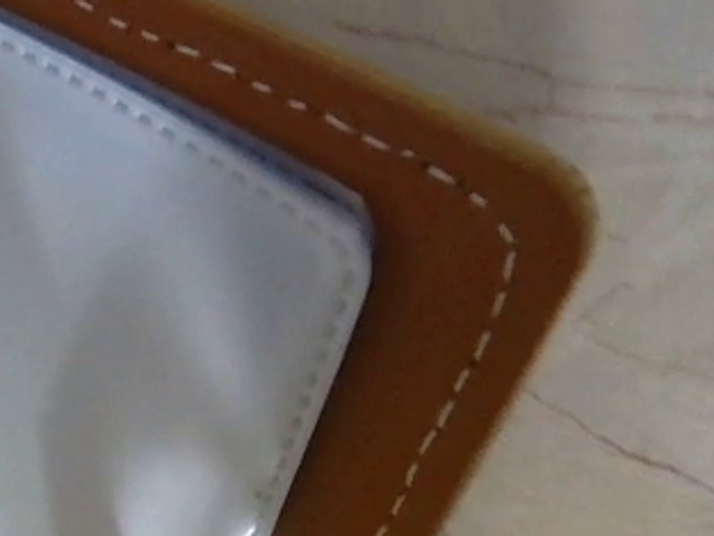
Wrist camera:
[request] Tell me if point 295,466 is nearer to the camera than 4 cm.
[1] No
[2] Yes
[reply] 1
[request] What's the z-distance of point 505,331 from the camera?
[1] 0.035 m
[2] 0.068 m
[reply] 2
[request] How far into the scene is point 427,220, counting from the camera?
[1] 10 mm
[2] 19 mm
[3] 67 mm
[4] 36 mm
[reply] 3
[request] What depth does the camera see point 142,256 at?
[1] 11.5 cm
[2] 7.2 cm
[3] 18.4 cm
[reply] 2
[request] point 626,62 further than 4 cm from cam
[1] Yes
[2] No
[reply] 1
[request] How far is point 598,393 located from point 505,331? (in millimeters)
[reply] 17 mm
